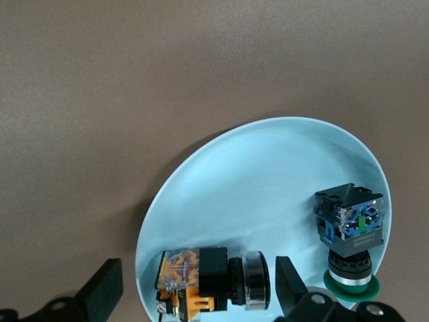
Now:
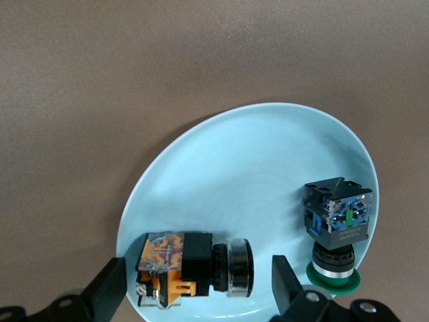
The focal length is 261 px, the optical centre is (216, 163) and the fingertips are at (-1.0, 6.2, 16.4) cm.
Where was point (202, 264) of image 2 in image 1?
[218, 278]
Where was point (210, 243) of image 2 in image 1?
[225, 258]
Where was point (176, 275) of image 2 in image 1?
[194, 291]
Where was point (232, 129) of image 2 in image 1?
[239, 144]
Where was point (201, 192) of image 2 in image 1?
[213, 208]
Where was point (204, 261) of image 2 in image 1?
[221, 275]
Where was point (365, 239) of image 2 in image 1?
[381, 244]
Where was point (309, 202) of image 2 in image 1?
[320, 210]
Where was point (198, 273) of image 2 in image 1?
[215, 288]
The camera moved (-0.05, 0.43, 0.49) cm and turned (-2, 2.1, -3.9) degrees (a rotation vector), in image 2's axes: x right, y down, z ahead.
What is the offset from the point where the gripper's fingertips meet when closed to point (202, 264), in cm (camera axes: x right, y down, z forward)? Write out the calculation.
Same point in image 1: (218, 278)
Lens distortion: small
With the camera's turn undone = (218, 278) rotated by (2, -2.1, 3.9) degrees = (201, 267)
Shift in y = 267 − 264 = 3 px, too small to triangulate
Depth ≈ 14.7 cm
Right of the camera = (x − centre x) × depth ÷ focal length = (202 − 216) × 14.7 ÷ 261 = -0.8 cm
Down from the camera = (y − centre y) × depth ÷ focal length = (264 − 163) × 14.7 ÷ 261 = 5.7 cm
From the fingertips = (right, down, depth) − fingertips = (-0.8, 5.7, 14.7) − (-1.0, 6.2, 16.4) = (0.2, -0.5, -1.7) cm
Between the fingers? yes
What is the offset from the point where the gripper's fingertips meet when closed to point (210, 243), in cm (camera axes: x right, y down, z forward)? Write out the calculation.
Same point in image 1: (225, 258)
Lens distortion: small
With the camera's turn undone = (225, 258) rotated by (2, -2.1, 3.9) degrees = (209, 248)
Shift in y = 248 − 243 = 5 px, too small to triangulate
Depth ≈ 16.0 cm
Right of the camera = (x − centre x) × depth ÷ focal length = (210 − 216) × 16.0 ÷ 261 = -0.4 cm
Down from the camera = (y − centre y) × depth ÷ focal length = (243 − 163) × 16.0 ÷ 261 = 4.9 cm
From the fingertips = (right, down, depth) − fingertips = (-0.4, 4.9, 16.0) − (-1.0, 6.2, 16.4) = (0.6, -1.3, -0.4) cm
Between the fingers? maybe
